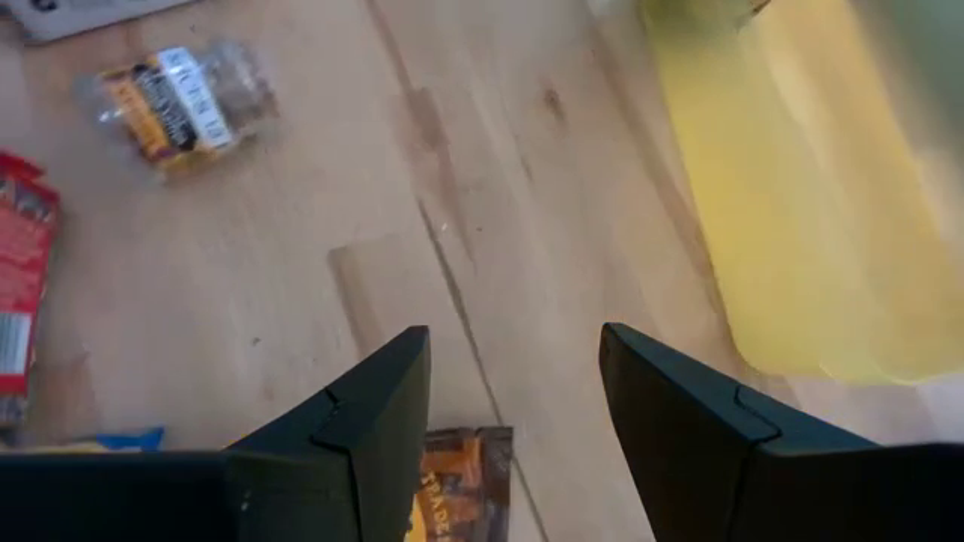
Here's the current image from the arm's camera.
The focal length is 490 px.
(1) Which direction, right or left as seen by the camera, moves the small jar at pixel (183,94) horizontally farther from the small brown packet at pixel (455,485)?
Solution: left
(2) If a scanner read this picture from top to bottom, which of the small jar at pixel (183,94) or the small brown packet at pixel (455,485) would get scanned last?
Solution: the small brown packet
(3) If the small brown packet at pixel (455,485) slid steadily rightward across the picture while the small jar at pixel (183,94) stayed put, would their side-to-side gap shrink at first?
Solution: no
